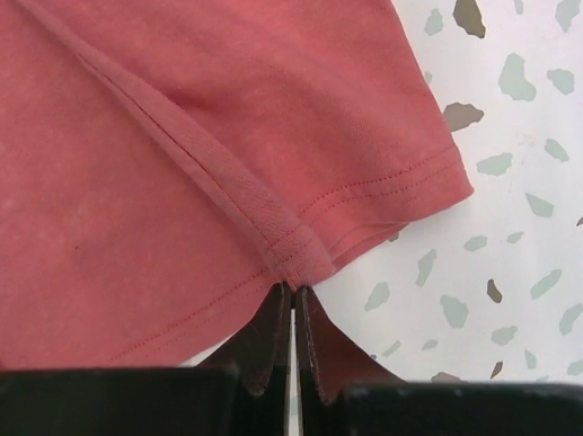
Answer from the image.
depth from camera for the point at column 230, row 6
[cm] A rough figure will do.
16 cm
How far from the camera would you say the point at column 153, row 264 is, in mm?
184 mm
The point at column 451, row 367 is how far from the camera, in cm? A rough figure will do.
22 cm
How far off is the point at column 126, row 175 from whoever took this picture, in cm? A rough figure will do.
17 cm
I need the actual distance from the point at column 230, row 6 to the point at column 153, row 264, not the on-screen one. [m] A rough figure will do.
0.10 m
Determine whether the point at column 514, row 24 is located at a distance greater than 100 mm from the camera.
yes
